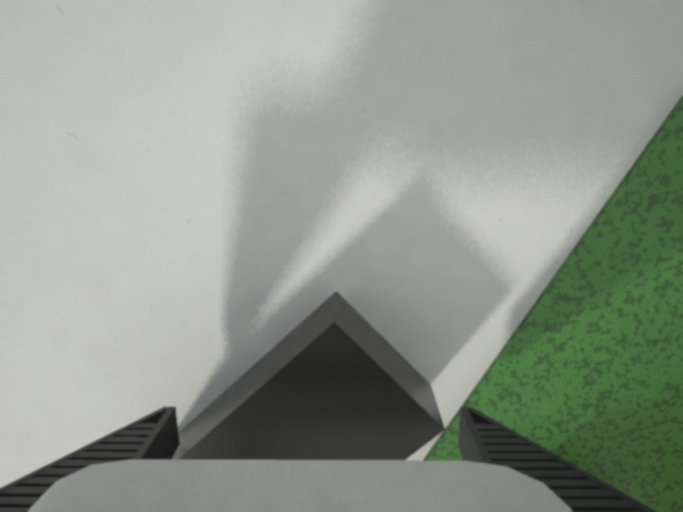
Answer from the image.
point (x=279, y=251) depth from viewpoint: 15 cm
the block at (x=320, y=399) ↔ point (x=672, y=491) distance: 13 cm
extra camera distance point (x=682, y=499) compared to the block at (x=320, y=399): 3 cm
estimated 3D distance, point (x=667, y=492) to point (x=113, y=132): 21 cm
